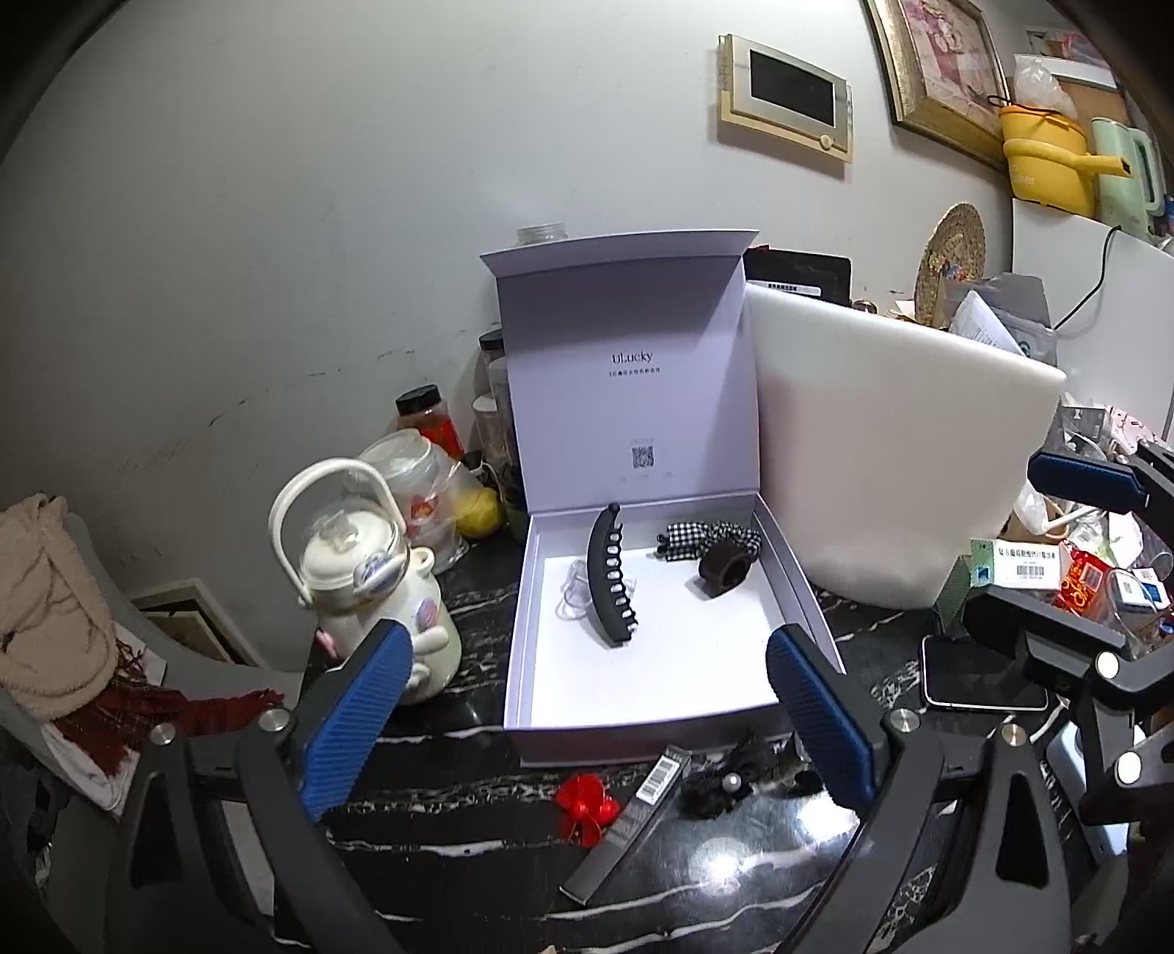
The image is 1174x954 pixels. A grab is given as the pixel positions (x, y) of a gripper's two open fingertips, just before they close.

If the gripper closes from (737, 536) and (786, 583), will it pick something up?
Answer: No

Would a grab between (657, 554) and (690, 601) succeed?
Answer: No

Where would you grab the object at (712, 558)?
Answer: [[702, 550], [745, 602]]

